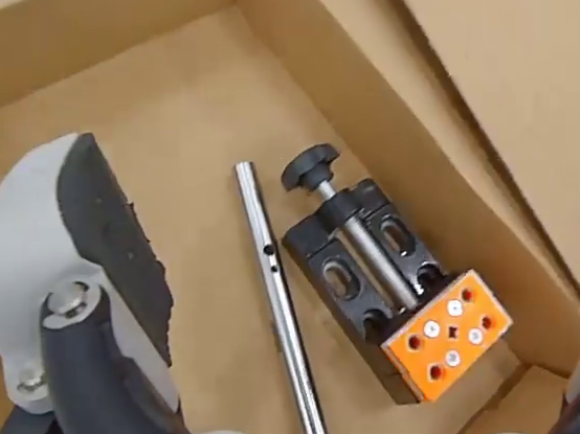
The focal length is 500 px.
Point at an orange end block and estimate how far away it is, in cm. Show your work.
Position in the image: (463, 320)
Opposite edges: (404, 377), (491, 293)
Apparent size = √((491 - 404)² + (377 - 293)²) = 121 px
Real size ≈ 5.7 cm
Distance from the camera = focal length · real size / apparent size = 500 · 5.7 / 121 = 23.6 cm
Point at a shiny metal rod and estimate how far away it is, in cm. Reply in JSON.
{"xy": [268, 255], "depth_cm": 25.9}
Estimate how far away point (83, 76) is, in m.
0.271
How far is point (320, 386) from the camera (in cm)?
24.3
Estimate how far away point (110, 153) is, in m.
0.259
